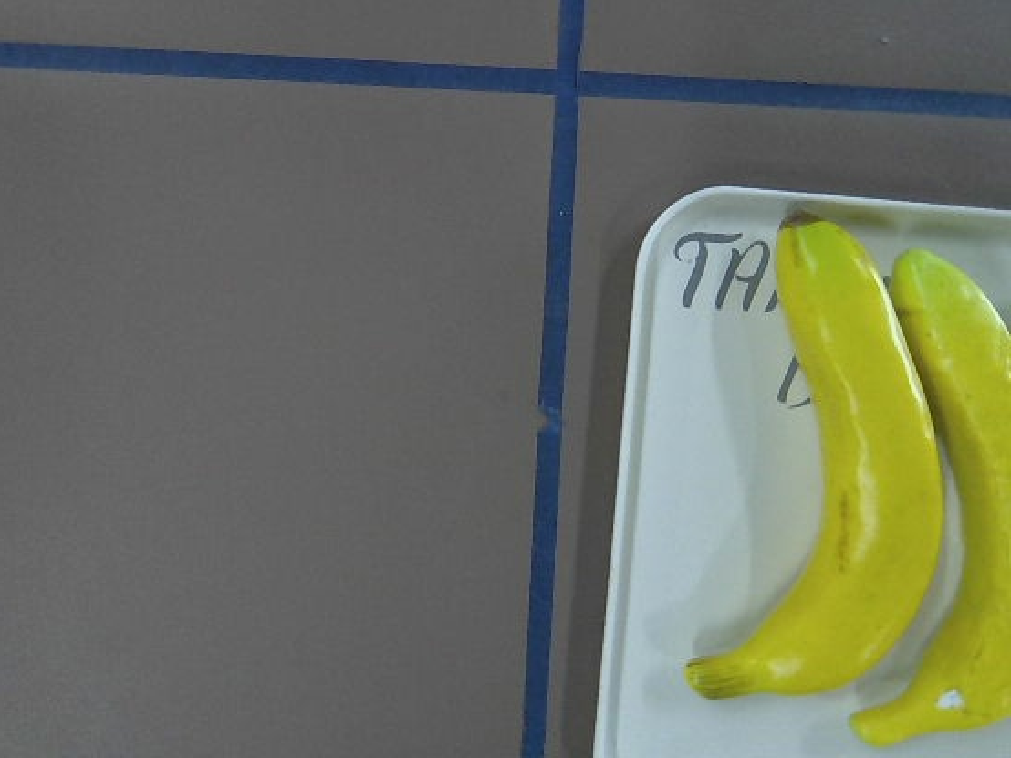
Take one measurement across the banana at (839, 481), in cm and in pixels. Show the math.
True size ≈ 16.2 cm
Edge pixels: (794, 693), (882, 282)
Size in the image = √((882 - 794)² + (693 - 282)²) = 420 px
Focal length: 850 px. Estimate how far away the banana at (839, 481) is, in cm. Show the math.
Distance from the camera = focal length · true size / size in the image = 850 · 16.2 / 420 = 32.8 cm
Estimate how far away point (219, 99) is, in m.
0.339
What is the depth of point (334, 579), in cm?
34.9
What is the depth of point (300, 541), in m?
0.348
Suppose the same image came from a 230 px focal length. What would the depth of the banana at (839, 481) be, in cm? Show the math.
Distance from the camera = focal length · true size / size in the image = 230 · 16.2 / 420 = 8.9 cm
